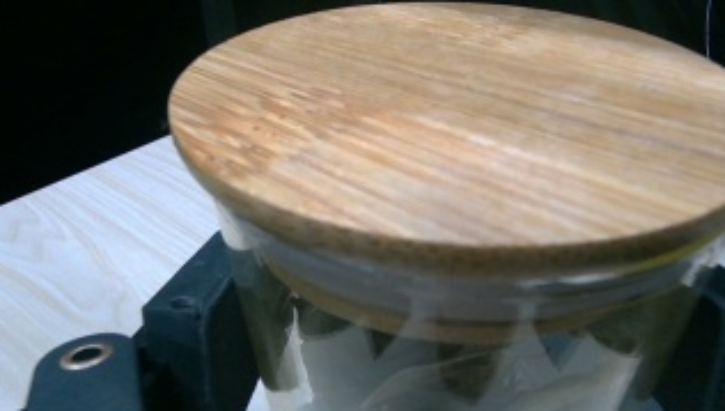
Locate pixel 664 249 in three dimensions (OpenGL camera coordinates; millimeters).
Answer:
(26, -4, -41)

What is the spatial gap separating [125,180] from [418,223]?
45.0 cm

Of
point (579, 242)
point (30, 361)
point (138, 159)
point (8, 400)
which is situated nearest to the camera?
point (579, 242)

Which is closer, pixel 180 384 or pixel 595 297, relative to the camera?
pixel 595 297

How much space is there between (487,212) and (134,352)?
0.052 meters

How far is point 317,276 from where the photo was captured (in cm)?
4.9

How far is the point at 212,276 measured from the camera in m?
0.075

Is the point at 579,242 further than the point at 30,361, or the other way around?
the point at 30,361

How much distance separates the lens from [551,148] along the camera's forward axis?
51mm

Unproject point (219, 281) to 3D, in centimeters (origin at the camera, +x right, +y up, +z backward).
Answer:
(-2.1, -1.1, -7.4)

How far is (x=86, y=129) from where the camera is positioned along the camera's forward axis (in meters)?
1.054

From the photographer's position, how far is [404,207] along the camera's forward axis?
0.143 ft

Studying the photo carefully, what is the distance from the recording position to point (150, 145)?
0.492 m

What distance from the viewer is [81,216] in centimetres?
39.7

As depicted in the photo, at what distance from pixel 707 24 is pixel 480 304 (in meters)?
2.106

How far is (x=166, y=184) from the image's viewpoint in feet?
1.410
